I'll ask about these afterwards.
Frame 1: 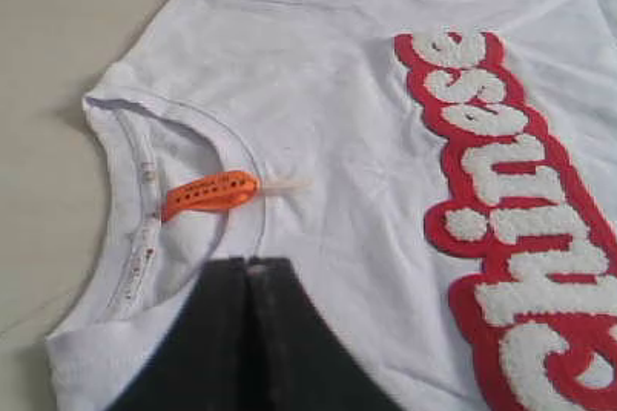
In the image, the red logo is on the right.
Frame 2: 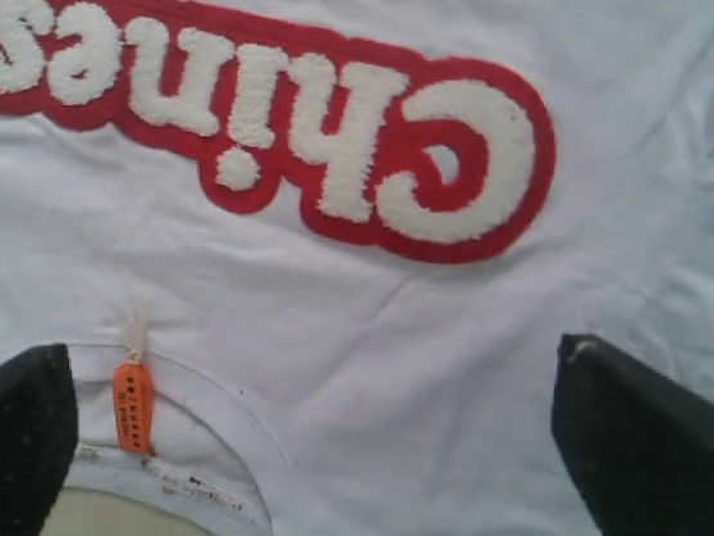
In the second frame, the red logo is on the left.
